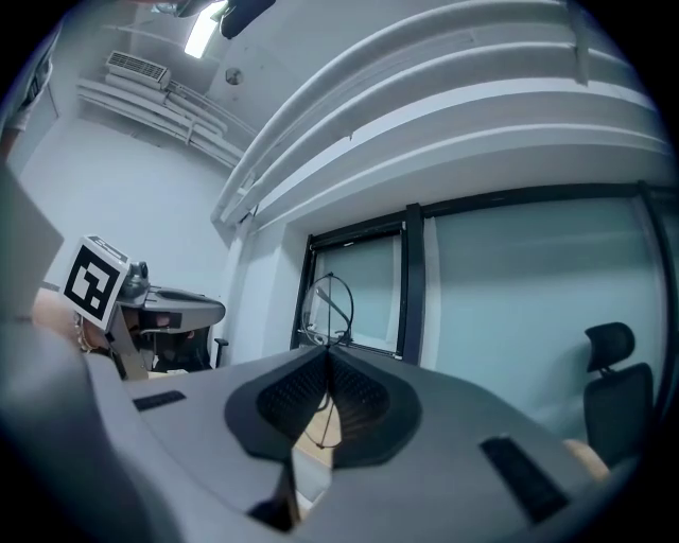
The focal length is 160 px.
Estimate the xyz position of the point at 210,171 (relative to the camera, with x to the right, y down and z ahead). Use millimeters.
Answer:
(-1690, -1364, 1661)

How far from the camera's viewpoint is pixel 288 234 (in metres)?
1.321

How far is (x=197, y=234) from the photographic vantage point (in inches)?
62.28

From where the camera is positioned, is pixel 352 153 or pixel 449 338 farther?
pixel 352 153

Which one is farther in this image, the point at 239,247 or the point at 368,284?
the point at 239,247

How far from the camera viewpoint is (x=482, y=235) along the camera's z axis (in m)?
0.667

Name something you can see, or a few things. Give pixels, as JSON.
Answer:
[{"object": "round lens", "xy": [327, 307]}]

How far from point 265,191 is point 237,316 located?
1.293 metres

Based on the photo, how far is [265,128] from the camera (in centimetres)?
68.2

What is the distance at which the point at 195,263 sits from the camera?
1.551 metres

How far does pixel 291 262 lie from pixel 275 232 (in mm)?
357

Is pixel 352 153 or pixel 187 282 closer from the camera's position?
pixel 352 153

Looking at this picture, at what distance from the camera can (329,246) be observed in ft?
4.319

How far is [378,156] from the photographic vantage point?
808mm

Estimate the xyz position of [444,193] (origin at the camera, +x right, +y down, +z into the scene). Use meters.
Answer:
(0.615, -0.430, 0.740)

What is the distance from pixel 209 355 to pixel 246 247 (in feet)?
3.995

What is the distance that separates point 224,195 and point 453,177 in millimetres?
1756

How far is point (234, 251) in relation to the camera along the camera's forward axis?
153.9 cm
